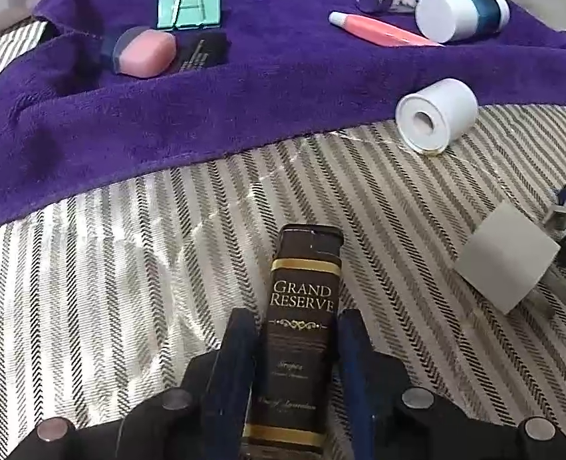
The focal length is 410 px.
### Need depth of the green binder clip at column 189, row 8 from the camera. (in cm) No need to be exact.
24 centimeters

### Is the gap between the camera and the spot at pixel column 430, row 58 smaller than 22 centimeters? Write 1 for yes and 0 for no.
1

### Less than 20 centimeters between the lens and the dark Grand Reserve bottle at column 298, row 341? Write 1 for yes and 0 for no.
1

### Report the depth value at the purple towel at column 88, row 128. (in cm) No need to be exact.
15 centimeters

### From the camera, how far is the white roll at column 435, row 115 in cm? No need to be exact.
17 centimeters

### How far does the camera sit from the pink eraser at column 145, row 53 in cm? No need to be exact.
20 centimeters

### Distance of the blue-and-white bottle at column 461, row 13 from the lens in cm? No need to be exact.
22 centimeters

